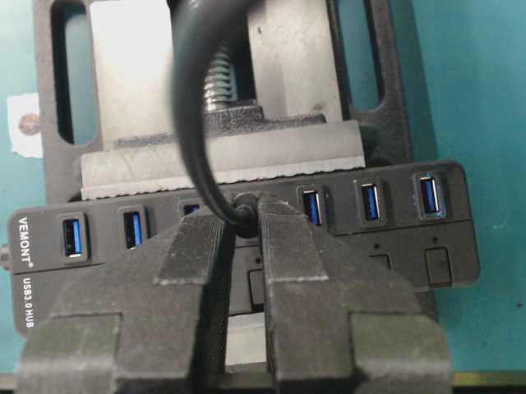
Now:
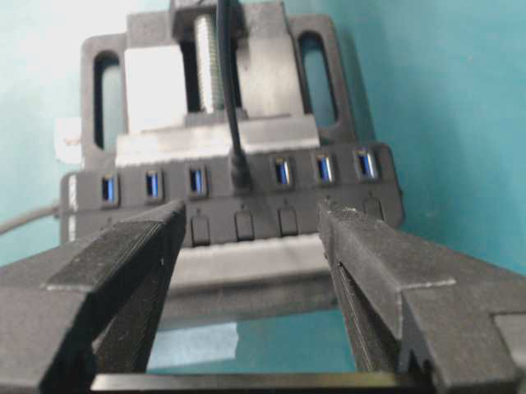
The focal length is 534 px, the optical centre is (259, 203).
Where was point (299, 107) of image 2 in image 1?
[334, 91]
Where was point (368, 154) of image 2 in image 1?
[433, 181]
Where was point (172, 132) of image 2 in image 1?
[158, 145]
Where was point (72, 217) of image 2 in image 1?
[27, 279]
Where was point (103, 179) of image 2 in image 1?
[66, 222]
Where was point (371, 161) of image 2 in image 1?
[436, 190]
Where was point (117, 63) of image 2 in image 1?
[83, 13]
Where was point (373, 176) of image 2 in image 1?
[439, 214]
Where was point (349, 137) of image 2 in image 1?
[399, 124]
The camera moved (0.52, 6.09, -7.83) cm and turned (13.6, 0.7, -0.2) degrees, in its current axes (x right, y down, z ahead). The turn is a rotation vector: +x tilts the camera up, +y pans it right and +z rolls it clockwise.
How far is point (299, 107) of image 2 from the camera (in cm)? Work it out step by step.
Same point in image 1: (334, 91)
Lens distortion: small
Corrected for the turn = (334, 91) rotated by (-13.6, -0.7, 0.2) degrees = (326, 220)
Shift in y = 220 − 107 = 113 px
Pixels from centre = 220 − 203 = 17 px
Depth = (focal length × move down − pixels from centre × move ahead) ÷ shift = (534 × 6.09 − 17 × (-7.83)) ÷ 113 = (3252.06 − (-133.11)) ÷ 113 = 3385.17 ÷ 113 = 30.0 cm
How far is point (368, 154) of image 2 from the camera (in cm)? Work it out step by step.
Same point in image 1: (433, 181)
Lens distortion: small
Corrected for the turn = (433, 181) rotated by (-13.6, -0.7, 0.2) degrees = (429, 310)
Shift in y = 310 − 154 = 156 px
Pixels from centre = 310 − 203 = 107 px
Depth = (focal length × move down − pixels from centre × move ahead) ÷ shift = (534 × 6.09 − 107 × (-7.83)) ÷ 156 = (3252.06 − (-837.81)) ÷ 156 = 4089.87 ÷ 156 = 26.2 cm
